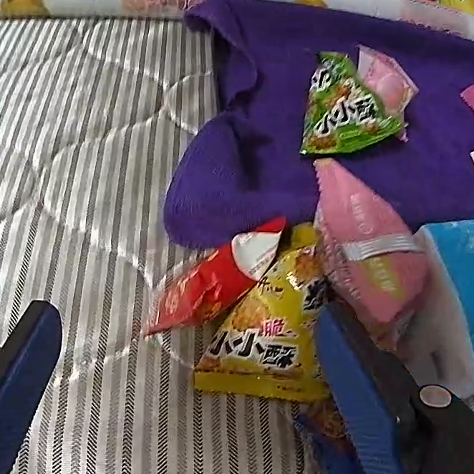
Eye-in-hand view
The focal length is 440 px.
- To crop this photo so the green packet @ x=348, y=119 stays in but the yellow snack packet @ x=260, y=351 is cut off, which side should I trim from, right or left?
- Left.
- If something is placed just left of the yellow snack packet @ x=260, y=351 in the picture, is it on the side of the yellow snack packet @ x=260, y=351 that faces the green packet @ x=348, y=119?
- No.
